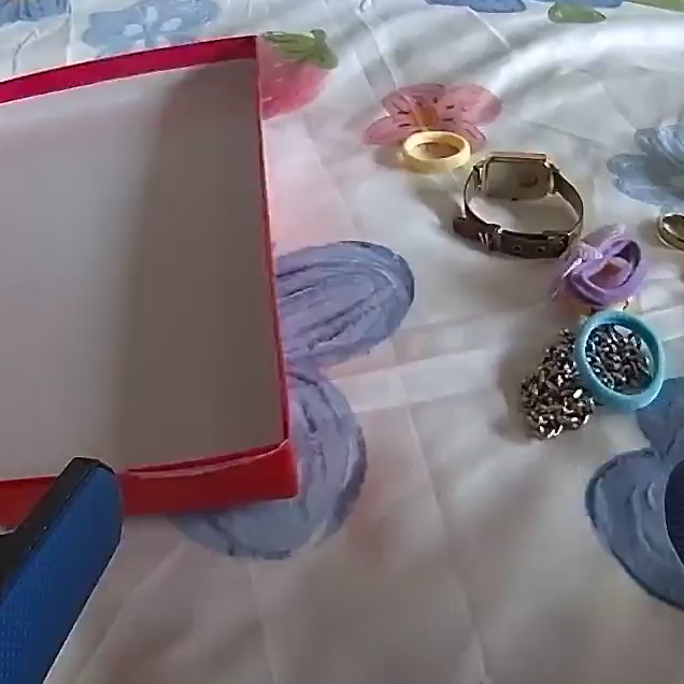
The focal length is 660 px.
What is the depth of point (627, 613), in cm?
15.3
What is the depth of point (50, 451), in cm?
19.9
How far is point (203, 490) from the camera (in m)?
0.177
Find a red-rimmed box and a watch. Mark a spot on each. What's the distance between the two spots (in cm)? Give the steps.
Red-rimmed box: at (51, 285), depth ~ 25.9 cm
Watch: at (504, 173), depth ~ 32.2 cm
Difference across the image ~ 20.9 cm
Depth difference = 32.2 - 25.9 = 6.3 cm
Total distance = sqrt(difference across the image**2 + depth difference**2) = sqrt(20.9**2 + 6.3**2) = 21.8 cm
